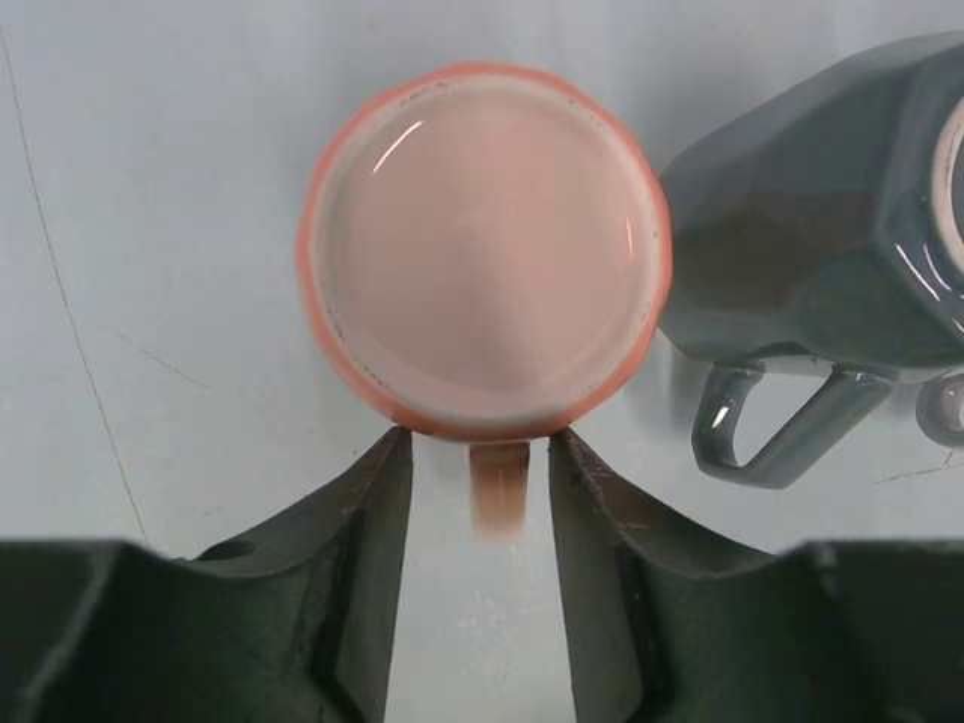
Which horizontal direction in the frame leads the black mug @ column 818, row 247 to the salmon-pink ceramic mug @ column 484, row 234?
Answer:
left
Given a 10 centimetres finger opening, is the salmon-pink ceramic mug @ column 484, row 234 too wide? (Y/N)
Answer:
N
